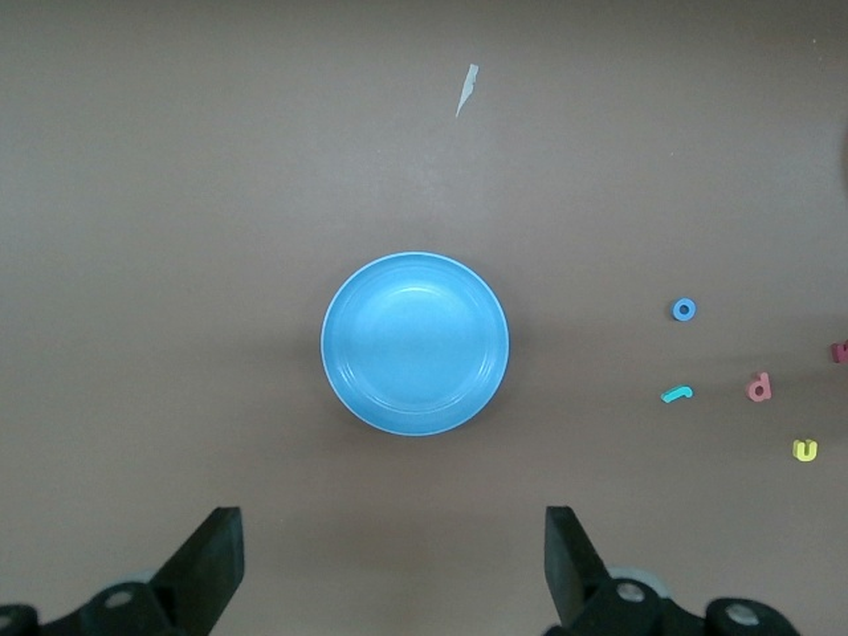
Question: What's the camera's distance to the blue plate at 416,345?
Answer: I'd estimate 56.0 centimeters.

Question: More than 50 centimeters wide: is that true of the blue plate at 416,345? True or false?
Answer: false

